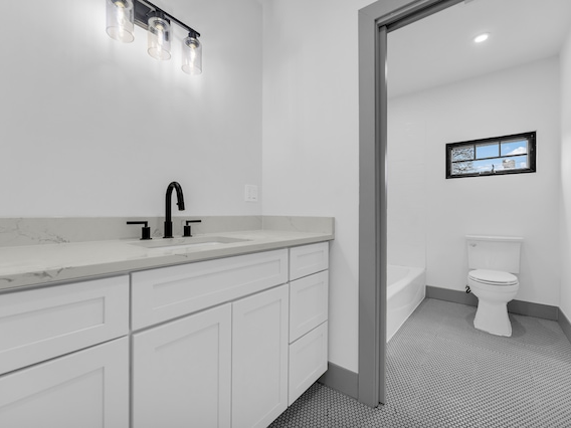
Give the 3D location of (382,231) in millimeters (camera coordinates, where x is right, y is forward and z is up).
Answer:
(507, 1432, -92)

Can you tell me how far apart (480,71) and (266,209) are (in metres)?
2.73

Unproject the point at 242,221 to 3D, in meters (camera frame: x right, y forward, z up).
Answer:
(-0.28, 1.80, -0.05)

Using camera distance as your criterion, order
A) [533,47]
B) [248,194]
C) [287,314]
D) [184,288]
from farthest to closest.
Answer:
1. [533,47]
2. [248,194]
3. [287,314]
4. [184,288]

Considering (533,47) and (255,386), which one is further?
(533,47)

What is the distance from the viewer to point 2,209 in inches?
38.2

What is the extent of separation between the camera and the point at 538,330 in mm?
2305

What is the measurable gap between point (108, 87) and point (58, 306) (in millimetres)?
1003

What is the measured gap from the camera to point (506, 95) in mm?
2742

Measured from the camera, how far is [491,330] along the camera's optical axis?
89.5 inches

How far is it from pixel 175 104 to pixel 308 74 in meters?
0.80

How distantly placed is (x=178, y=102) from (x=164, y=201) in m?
0.54

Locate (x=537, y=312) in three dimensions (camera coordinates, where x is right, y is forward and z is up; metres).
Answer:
(2.38, 2.57, -0.94)

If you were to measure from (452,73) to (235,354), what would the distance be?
3340mm

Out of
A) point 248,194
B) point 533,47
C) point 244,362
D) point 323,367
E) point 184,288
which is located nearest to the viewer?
point 184,288

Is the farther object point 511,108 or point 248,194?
point 511,108

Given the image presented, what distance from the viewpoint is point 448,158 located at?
3.04m

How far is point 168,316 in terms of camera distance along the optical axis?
32.1 inches

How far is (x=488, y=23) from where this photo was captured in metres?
2.14

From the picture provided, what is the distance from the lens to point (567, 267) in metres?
2.21

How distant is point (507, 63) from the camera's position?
8.75ft

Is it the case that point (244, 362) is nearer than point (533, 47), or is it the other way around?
point (244, 362)

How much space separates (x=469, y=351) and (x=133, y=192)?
242 centimetres
